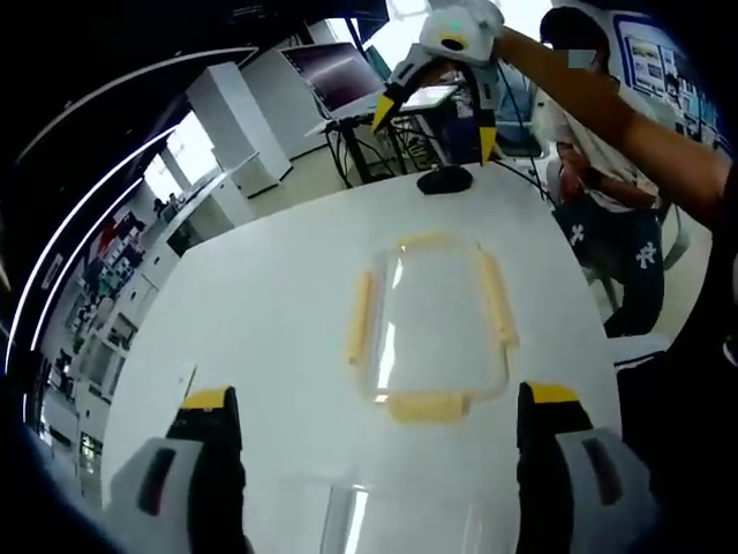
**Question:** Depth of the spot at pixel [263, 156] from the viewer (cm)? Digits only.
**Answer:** 322.0

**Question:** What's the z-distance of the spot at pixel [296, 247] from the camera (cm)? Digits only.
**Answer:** 44.2

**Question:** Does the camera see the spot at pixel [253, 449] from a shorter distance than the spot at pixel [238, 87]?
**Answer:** Yes

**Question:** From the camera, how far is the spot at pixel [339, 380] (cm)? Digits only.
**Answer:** 23.4

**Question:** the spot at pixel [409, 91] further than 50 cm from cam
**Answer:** No

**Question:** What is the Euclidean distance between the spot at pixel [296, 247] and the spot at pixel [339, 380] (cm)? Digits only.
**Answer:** 28.5

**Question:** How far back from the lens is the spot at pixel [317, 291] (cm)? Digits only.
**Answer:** 33.7

